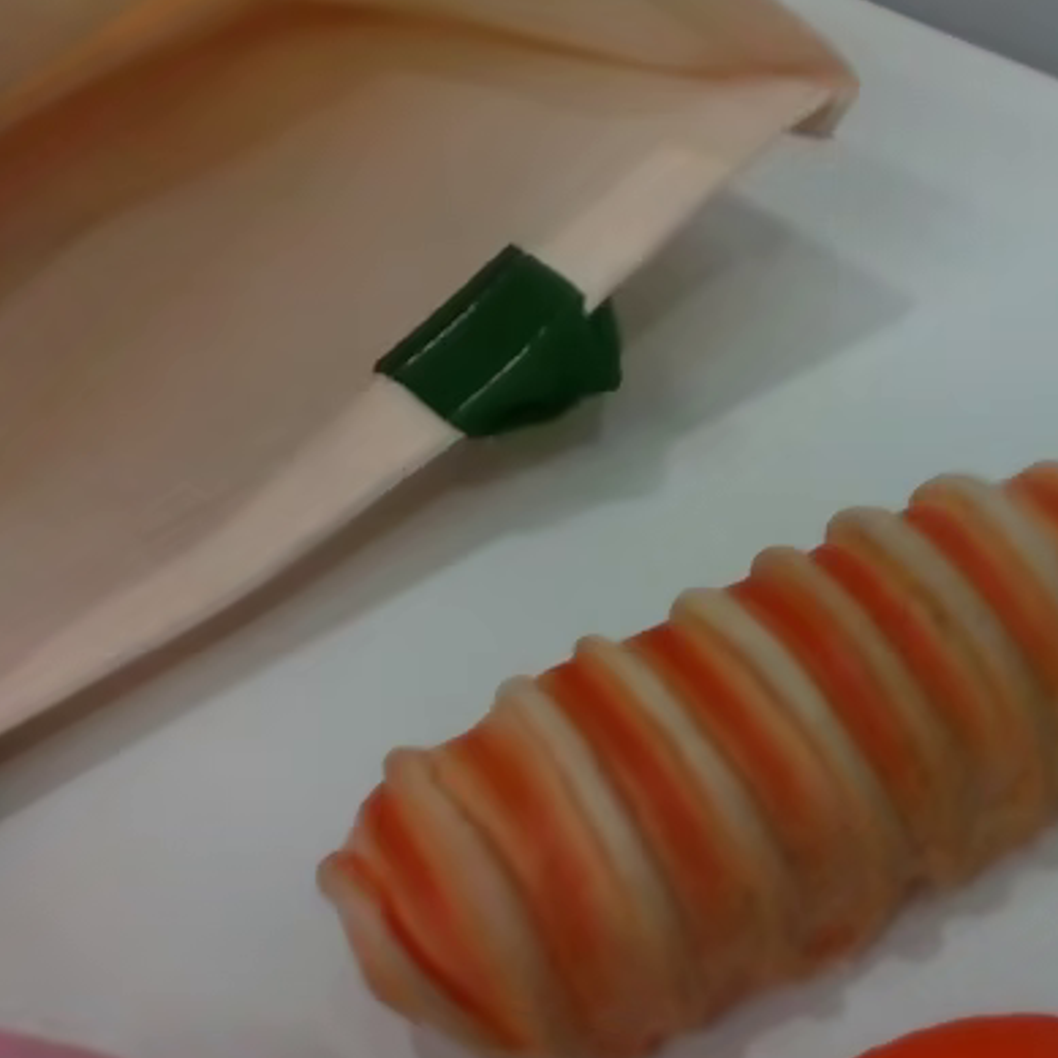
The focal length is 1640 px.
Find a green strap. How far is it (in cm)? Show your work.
Location: (512, 352)
Opposite edges: (446, 420), (581, 298)
Span in pixels = √((581 - 446)² + (420 - 298)²) = 182 px
Physical span ≈ 3.8 cm
Depth = focal length × physical span / span in pixels = 1640 × 3.8 / 182 = 34.2 cm
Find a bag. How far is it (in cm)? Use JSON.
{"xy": [167, 248], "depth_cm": 39.2}
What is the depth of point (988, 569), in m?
0.256
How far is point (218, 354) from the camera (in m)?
0.367
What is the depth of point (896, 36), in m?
0.450
